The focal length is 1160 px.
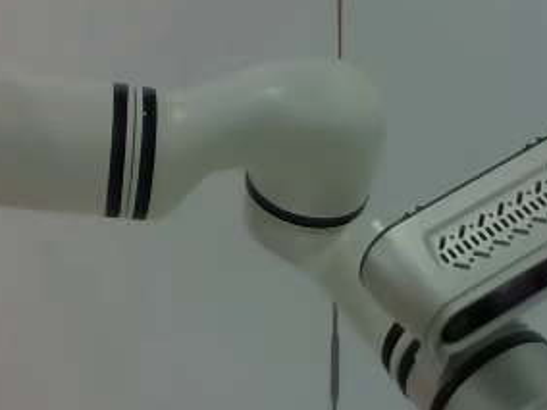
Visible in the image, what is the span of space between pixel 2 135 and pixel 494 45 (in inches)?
18.57

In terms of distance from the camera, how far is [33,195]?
0.482 meters

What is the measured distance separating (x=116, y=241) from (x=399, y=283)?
0.395 m

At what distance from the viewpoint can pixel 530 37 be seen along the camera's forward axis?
0.850 meters

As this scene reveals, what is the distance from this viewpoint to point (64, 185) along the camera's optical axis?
1.579 feet

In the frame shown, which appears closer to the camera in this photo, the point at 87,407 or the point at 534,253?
the point at 534,253

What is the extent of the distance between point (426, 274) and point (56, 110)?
15.9cm

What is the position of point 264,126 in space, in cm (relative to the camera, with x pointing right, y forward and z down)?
(-0.4, 50.0, -3.3)

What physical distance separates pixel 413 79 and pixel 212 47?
144 millimetres

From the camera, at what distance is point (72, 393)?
81.9 centimetres

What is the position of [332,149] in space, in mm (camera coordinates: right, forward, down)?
(25, 505, -24)

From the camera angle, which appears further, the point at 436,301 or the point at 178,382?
the point at 178,382

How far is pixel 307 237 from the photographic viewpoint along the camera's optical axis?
1.759ft

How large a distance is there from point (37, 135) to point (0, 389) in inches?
15.27

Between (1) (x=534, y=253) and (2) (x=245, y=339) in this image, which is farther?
(2) (x=245, y=339)

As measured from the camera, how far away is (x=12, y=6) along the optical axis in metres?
0.818

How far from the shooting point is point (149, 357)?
82.5cm

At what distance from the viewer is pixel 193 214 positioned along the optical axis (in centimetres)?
82.9

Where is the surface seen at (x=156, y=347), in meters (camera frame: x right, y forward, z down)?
(-0.081, 0.826, 0.100)

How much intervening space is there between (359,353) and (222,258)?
120 mm

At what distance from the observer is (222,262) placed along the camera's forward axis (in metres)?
0.830
